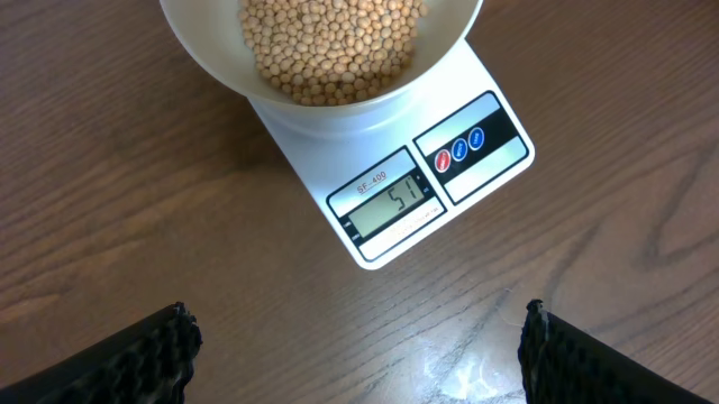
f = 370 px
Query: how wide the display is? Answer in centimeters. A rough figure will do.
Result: 2
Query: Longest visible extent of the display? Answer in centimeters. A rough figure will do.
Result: 5
